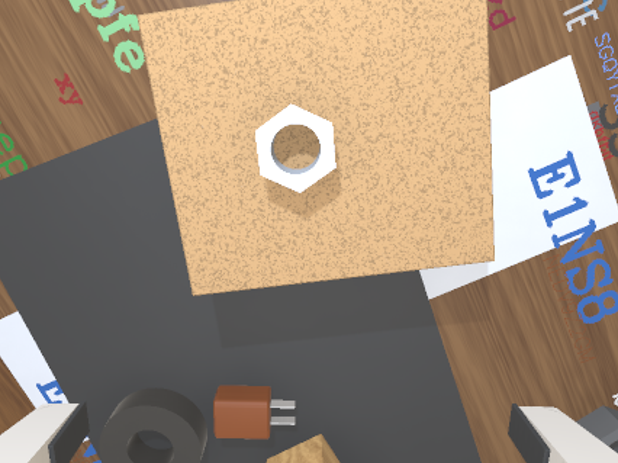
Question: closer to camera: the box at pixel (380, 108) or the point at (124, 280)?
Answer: box at pixel (380, 108)

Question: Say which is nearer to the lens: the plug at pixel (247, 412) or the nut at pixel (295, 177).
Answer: nut

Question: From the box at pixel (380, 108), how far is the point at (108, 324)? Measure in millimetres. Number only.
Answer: 227

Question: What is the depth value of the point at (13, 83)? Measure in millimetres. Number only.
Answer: 252

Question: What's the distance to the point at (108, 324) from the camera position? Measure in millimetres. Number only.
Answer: 293

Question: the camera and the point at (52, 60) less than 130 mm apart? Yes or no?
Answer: No

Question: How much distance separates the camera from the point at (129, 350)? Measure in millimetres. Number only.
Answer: 298

